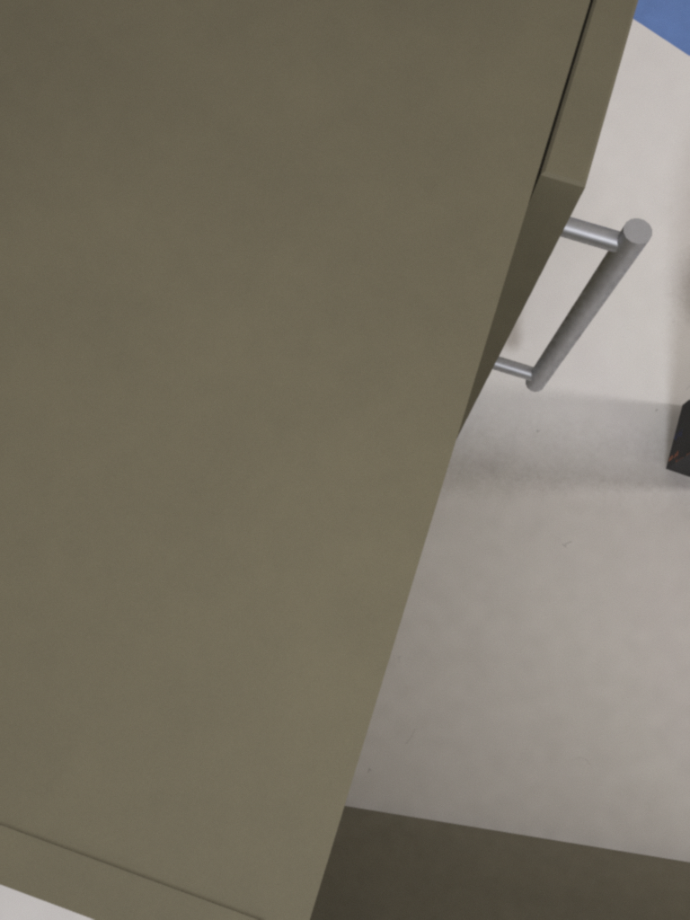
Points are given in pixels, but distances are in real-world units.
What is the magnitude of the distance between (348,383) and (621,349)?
13.54 inches

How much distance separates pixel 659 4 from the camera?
146.8cm

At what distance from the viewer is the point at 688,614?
466 millimetres

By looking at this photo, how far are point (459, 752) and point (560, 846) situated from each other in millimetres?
68

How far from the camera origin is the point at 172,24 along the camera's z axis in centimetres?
25.3

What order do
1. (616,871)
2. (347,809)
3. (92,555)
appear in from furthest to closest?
1. (347,809)
2. (616,871)
3. (92,555)

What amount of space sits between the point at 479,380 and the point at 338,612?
21.9cm

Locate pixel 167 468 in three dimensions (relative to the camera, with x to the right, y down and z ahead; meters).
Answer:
(-0.048, 0.002, 0.214)

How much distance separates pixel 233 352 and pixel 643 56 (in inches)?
19.81

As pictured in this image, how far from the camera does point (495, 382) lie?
19.84 inches

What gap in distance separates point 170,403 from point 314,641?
7.6 cm

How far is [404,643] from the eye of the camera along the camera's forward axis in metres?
0.46

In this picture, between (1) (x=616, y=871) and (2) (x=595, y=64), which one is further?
(1) (x=616, y=871)

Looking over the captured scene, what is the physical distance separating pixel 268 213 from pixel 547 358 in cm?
21.3

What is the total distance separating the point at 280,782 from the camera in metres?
0.19

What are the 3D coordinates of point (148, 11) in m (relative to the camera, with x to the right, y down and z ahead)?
(-0.063, -0.144, 0.255)

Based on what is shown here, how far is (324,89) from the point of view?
9.74 inches

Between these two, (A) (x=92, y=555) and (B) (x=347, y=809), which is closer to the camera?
(A) (x=92, y=555)

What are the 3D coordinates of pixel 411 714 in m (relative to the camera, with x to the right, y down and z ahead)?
(0.037, 0.144, 0.449)

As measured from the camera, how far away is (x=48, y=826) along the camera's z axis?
0.621 feet

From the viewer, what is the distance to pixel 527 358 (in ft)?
1.67

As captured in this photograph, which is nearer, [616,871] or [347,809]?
[616,871]

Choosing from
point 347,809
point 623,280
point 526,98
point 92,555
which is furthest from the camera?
point 623,280
